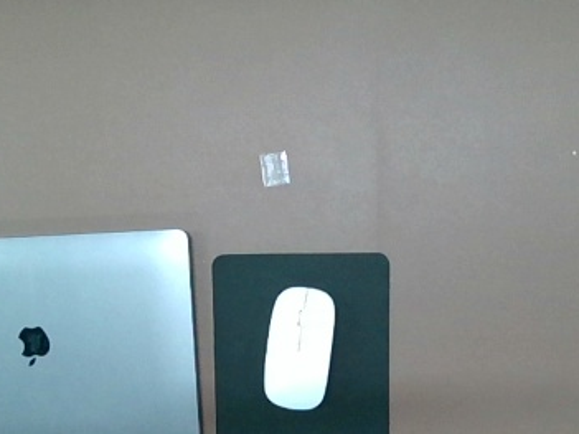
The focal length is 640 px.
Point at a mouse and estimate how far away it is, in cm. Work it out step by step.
Pixel: (301, 347)
Opposite edges: (290, 408), (307, 287)
Span in pixels = sqrt((307 - 290)^2 + (408 - 287)^2) = 122 px
Real span ≈ 11.2 cm
Depth = focal length * real span / span in pixels = 640 * 11.2 / 122 = 58.8 cm
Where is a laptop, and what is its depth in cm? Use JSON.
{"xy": [32, 342], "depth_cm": 60.7}
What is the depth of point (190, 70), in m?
0.58
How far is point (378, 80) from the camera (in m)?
0.56
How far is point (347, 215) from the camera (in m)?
0.58
